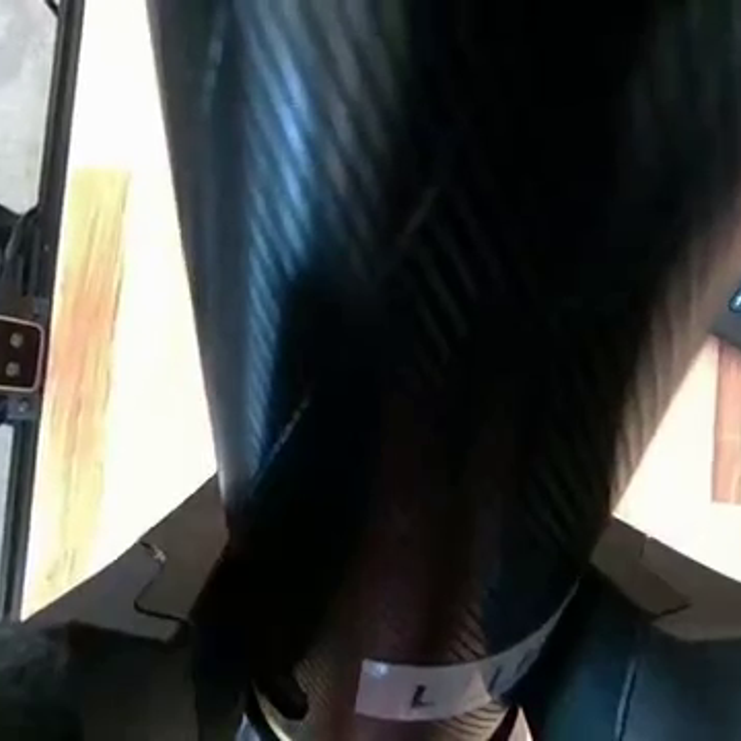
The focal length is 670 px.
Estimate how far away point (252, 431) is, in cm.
6.0
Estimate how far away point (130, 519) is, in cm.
40.8
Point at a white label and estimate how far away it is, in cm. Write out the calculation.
Position in the image: (404, 692)
Opposite edges: (357, 707), (542, 643)
Apparent size = √((542 − 357)² + (707 − 643)²) = 196 px
Actual size ≈ 2.1 cm
Distance from the camera = focal length × actual size ÷ apparent size = 670 × 2.1 ÷ 196 = 7.2 cm
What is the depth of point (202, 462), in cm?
39.8
